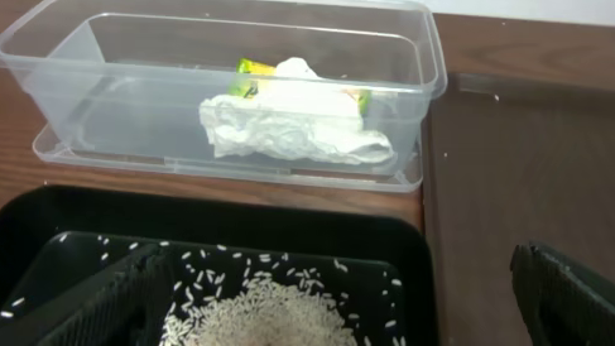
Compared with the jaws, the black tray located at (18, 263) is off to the left.
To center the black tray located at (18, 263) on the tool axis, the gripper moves 8.2 inches left and 5.0 inches down.
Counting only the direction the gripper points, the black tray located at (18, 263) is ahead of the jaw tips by 4.9 inches.
